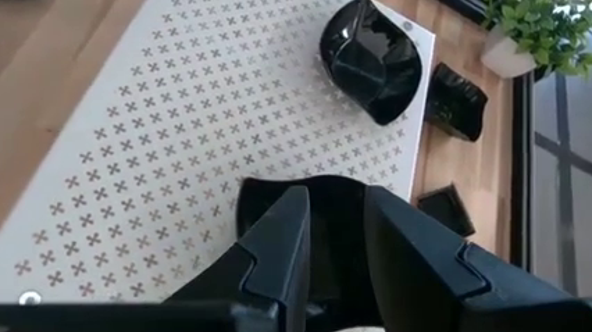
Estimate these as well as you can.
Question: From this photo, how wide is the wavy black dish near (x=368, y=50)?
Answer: My estimate is 8.6 cm.

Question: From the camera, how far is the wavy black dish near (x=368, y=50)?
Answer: Its depth is about 34.2 cm.

